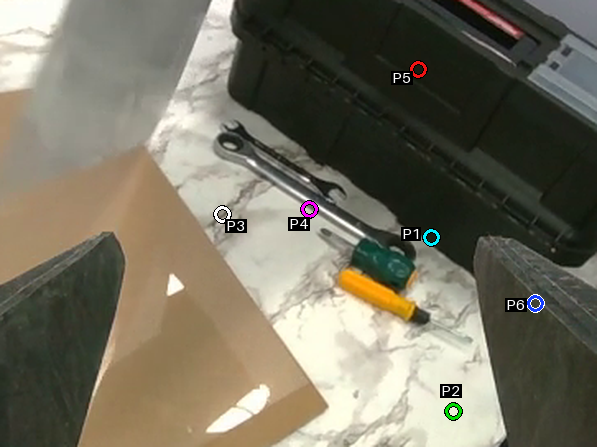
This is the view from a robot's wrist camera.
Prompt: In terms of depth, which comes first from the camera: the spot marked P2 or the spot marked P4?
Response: the spot marked P2

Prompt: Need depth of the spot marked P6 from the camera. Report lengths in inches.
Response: approximately 4 inches

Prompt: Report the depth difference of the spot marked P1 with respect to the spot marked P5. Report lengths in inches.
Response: approximately 4 inches

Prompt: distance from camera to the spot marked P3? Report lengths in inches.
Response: approximately 24 inches

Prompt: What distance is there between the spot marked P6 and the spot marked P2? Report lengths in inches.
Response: approximately 18 inches

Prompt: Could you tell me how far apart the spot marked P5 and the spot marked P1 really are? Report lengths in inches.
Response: approximately 7 inches

